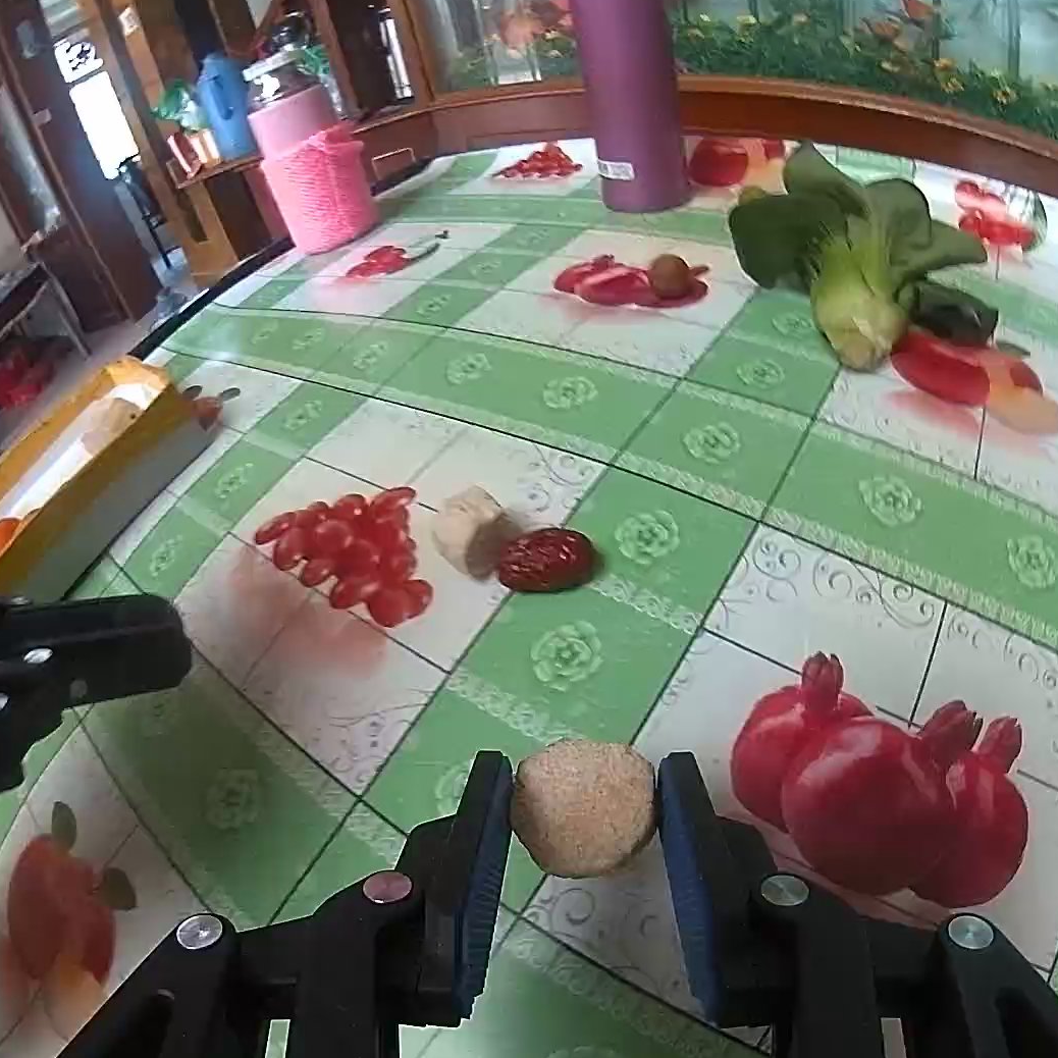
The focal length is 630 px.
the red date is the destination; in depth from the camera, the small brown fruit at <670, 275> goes closer
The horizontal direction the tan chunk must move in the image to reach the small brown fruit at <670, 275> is right.
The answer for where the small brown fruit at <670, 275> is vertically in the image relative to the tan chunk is up.
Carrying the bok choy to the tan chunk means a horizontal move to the left in the frame.
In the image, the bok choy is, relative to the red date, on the right.
